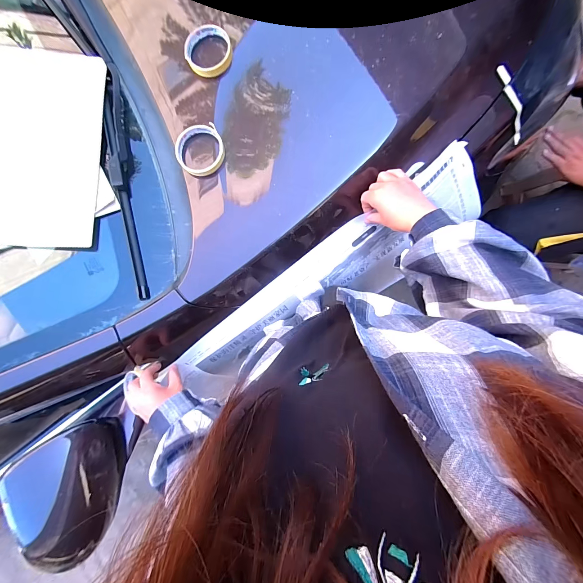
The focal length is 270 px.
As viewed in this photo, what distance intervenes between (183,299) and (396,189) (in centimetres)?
41.1

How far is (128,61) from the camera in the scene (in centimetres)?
57.2

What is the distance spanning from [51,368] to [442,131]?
2.667 ft

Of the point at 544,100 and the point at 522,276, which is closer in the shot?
the point at 522,276

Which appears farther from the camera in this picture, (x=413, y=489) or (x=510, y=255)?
(x=510, y=255)

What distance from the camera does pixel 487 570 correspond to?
4.48 inches

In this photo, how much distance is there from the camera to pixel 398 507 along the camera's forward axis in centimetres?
14.5

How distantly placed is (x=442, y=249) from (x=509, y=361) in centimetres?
20.2

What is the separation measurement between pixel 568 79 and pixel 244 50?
686mm

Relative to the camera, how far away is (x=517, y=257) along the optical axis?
0.361 metres

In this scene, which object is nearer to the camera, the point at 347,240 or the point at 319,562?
the point at 319,562

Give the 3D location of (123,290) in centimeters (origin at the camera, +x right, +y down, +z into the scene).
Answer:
(-30.7, -0.1, 49.7)

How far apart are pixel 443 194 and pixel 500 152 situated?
0.181 metres

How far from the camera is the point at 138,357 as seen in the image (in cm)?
54.1

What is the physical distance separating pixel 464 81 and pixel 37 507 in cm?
109.9

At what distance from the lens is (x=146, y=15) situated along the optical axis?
116.8 cm

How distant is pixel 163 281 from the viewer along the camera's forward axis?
1.712 feet

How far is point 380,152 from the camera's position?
0.492m

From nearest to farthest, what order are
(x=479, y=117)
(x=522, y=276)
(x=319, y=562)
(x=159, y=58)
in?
(x=319, y=562), (x=522, y=276), (x=479, y=117), (x=159, y=58)

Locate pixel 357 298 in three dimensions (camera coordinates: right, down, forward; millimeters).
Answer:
(91, 10, 373)

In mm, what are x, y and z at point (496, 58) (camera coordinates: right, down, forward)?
(387, -439, 514)

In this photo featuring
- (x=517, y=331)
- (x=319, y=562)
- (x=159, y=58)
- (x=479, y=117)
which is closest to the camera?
(x=319, y=562)

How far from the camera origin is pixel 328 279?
546mm
